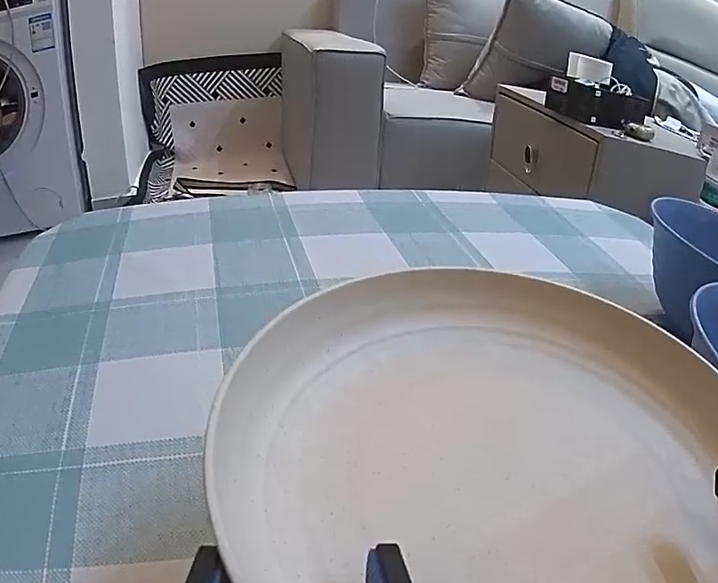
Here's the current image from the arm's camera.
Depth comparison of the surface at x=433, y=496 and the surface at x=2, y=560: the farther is the surface at x=2, y=560.
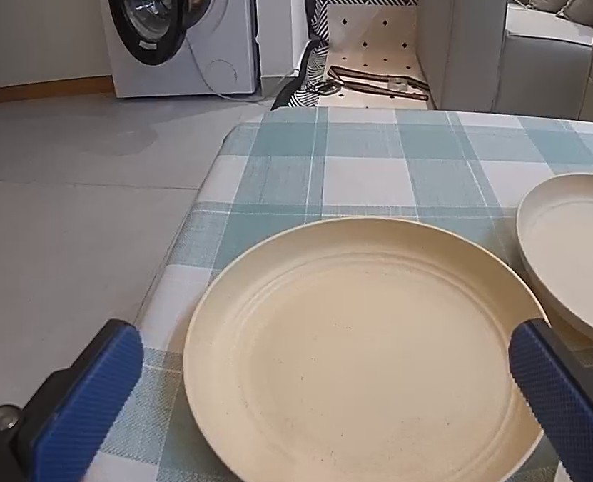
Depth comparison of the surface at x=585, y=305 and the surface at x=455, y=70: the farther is the surface at x=455, y=70.
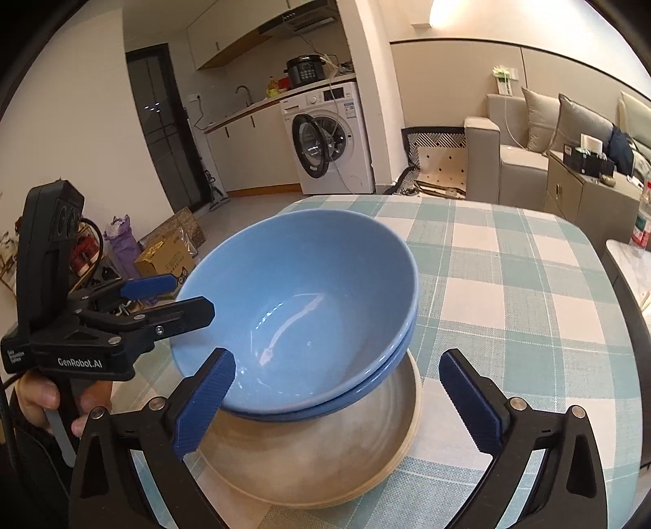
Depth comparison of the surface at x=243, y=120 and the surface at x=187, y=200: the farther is the surface at x=187, y=200.
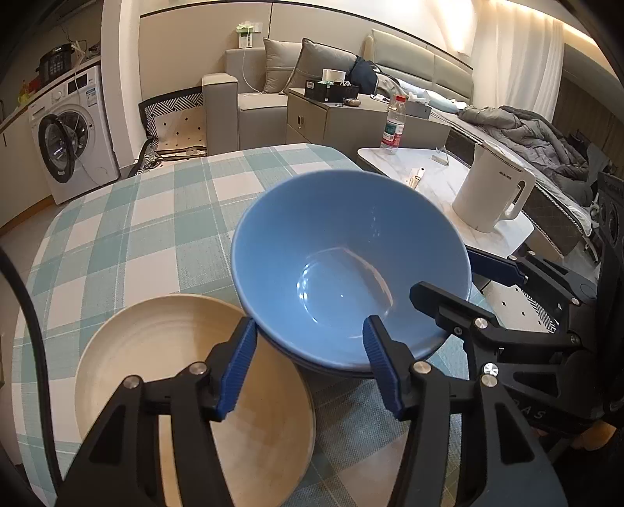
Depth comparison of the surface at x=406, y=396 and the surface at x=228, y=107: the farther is the surface at x=228, y=107.
